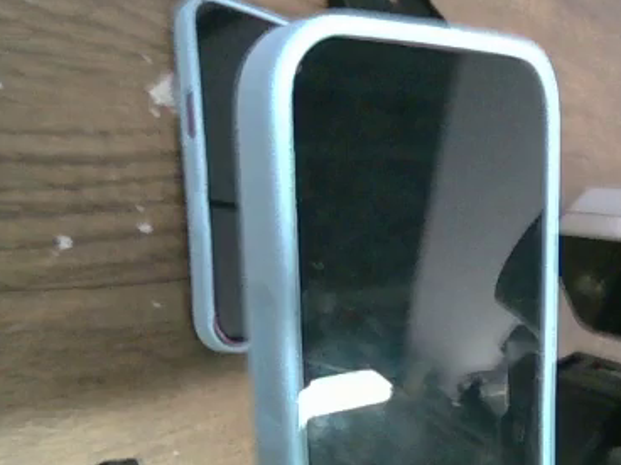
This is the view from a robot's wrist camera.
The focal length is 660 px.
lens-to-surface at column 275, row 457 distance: 4.0 inches
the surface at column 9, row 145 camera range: 9.3 inches
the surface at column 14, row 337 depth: 8.9 inches
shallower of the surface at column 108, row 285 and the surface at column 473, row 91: the surface at column 473, row 91
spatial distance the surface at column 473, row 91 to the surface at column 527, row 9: 18.5 inches
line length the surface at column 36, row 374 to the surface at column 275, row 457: 6.1 inches
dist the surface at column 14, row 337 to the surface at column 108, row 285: 1.5 inches
